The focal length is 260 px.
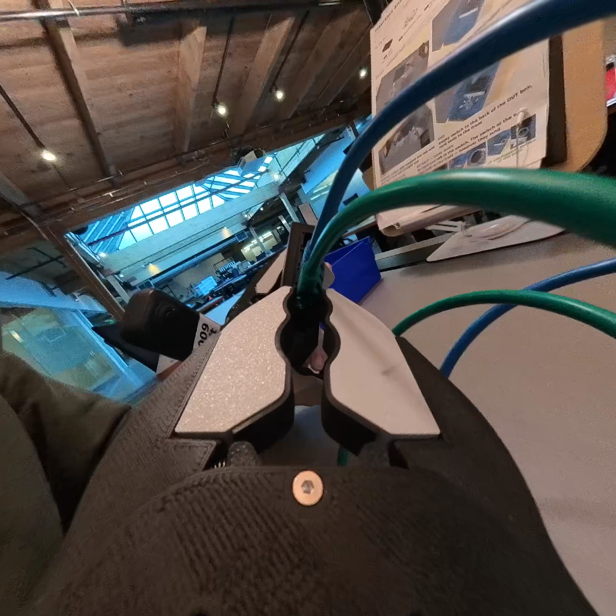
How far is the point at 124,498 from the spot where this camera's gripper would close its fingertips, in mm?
110

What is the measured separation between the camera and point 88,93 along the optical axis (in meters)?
2.676

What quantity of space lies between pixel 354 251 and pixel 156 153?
18.787 ft

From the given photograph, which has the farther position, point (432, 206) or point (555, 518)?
point (432, 206)

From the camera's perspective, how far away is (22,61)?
2374 millimetres

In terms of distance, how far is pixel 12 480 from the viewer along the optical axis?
21.3 cm

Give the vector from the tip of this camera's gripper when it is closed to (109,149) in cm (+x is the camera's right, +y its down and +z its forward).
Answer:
(-305.6, -243.2, 382.9)

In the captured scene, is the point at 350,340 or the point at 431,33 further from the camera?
the point at 431,33

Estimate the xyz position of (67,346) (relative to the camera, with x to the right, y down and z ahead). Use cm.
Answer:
(-465.8, 74.8, 499.9)

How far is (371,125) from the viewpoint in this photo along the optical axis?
77mm

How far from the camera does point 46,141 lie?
325.8 cm

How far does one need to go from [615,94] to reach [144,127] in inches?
201.07

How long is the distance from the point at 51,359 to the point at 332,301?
639.8 cm

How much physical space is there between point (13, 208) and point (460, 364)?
5.970m

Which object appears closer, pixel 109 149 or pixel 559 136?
pixel 559 136

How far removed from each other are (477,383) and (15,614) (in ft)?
1.240

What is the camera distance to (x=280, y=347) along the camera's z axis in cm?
9.4

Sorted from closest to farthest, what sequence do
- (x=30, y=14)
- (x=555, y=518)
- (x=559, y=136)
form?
(x=555, y=518) → (x=559, y=136) → (x=30, y=14)

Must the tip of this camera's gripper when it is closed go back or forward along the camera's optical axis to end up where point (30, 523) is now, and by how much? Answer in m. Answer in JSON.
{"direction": "forward", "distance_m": 0.064}

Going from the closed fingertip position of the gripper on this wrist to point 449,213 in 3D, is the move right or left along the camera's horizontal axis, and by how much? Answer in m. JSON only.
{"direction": "right", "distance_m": 0.228}

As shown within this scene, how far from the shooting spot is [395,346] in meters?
0.090

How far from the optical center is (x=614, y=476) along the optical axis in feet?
0.430

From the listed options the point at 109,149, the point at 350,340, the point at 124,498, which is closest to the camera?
the point at 124,498

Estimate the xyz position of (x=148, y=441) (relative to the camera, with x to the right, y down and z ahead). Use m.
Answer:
(-0.038, 0.032, 0.061)

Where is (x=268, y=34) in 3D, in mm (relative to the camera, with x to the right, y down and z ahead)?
(-538, -3709, 3509)

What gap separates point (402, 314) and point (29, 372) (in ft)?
1.582

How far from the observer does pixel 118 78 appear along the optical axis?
3.011m
